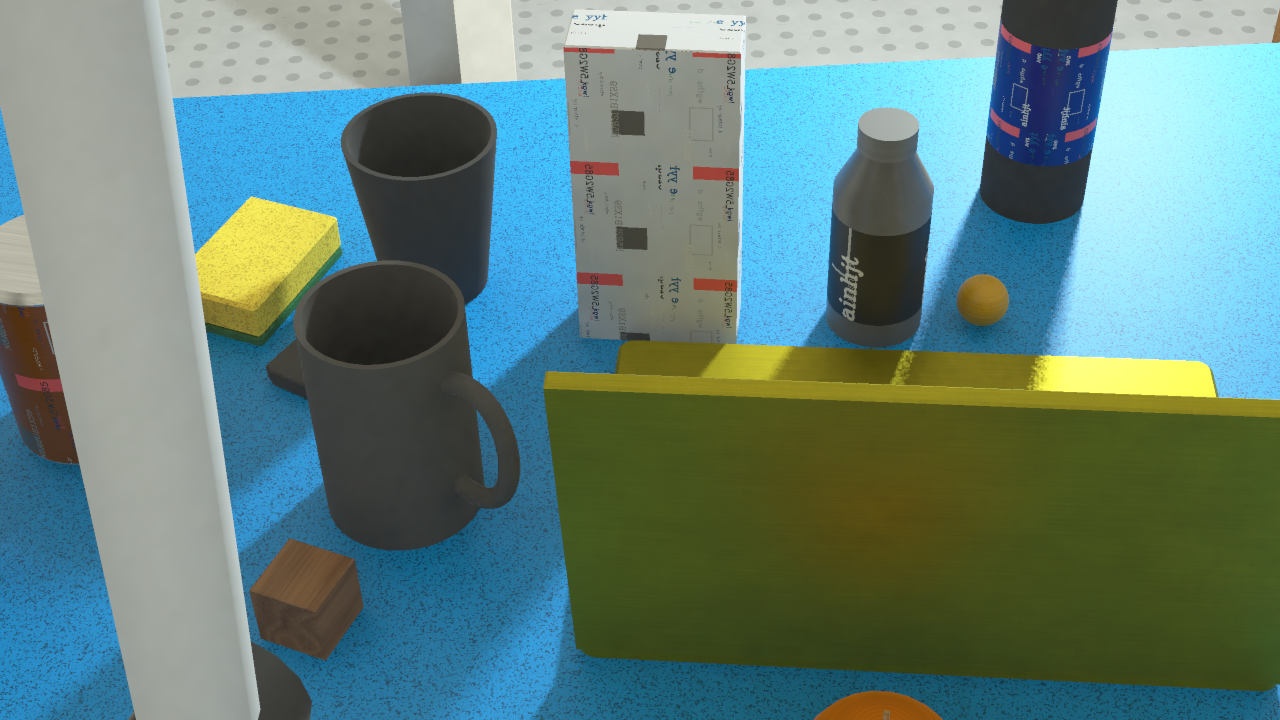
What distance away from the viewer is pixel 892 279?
3.049 ft

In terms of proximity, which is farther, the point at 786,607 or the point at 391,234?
the point at 391,234

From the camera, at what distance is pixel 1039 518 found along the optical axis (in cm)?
69.2

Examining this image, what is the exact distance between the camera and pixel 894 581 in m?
0.735

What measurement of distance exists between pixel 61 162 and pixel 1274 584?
50.1cm

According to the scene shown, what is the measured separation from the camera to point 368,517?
84.4cm

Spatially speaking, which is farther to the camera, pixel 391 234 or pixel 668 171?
pixel 391 234

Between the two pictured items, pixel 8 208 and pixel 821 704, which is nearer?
pixel 821 704

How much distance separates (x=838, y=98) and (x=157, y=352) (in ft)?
2.408

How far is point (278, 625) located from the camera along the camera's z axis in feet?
2.636

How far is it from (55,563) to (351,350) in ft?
0.561

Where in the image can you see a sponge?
[263,267]

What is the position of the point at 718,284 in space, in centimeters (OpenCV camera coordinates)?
(4.0, -3.9, 93.5)

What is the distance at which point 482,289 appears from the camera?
3.286ft

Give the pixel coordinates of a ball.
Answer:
(982,300)

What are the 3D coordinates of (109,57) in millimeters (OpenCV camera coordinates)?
(-119, -68, 409)

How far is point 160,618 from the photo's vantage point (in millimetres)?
536

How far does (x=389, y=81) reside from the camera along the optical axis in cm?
268.5

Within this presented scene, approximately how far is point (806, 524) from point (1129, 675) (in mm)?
176
